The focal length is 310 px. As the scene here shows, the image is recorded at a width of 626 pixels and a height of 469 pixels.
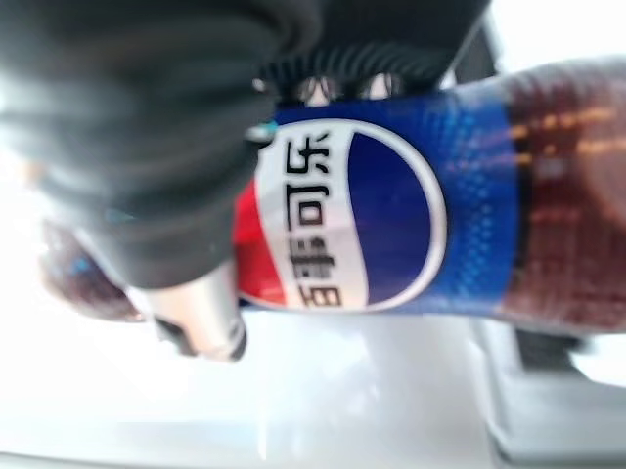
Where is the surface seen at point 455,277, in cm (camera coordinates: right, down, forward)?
(4.4, 0.8, 8.8)

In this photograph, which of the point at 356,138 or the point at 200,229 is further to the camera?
the point at 356,138

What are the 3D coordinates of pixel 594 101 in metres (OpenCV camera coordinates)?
(0.069, -0.034, 0.071)

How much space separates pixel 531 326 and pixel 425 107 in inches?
2.81

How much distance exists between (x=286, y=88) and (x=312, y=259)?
5.3 cm

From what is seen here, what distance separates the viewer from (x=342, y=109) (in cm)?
9.2

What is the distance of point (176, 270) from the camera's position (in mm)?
64

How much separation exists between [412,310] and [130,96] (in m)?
0.091

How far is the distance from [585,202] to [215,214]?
85 mm

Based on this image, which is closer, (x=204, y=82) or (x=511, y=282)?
(x=204, y=82)

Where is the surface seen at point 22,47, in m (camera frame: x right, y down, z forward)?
(-0.034, -0.025, 0.037)

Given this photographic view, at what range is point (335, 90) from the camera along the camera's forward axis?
96 millimetres

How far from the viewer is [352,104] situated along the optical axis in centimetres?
9.3

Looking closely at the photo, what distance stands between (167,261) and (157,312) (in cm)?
1.7

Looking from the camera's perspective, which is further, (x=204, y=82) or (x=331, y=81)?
(x=331, y=81)

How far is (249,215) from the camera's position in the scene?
0.089 metres

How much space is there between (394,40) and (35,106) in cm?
6.7

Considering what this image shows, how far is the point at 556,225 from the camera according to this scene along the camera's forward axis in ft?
0.248

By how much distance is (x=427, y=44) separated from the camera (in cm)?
6.8

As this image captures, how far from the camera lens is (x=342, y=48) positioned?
2.73 inches

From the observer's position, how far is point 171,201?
0.173ft
